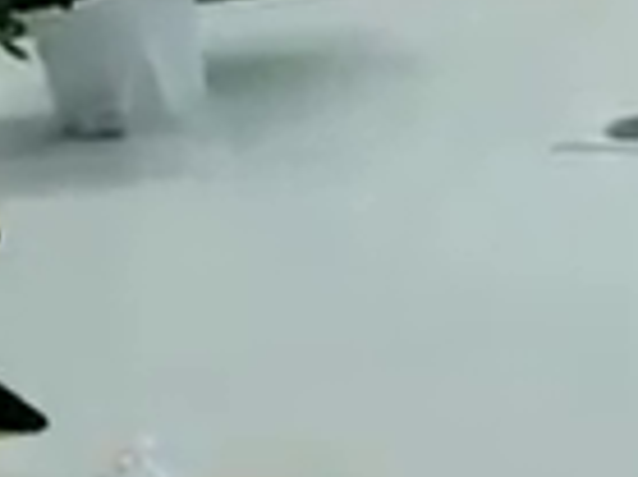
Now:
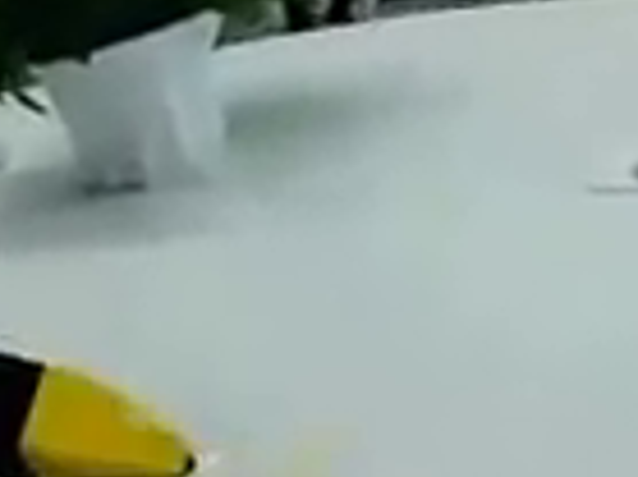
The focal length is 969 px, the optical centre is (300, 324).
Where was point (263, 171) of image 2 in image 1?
[243, 122]
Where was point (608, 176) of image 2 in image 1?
[583, 135]
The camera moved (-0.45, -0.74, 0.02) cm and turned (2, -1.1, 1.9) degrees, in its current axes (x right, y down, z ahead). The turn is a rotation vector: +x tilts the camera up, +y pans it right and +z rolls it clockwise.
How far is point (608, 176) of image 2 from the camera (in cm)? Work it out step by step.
Match in image 1: (583, 135)
Lens distortion: too large to triangulate
Depth ≈ 57.5 cm
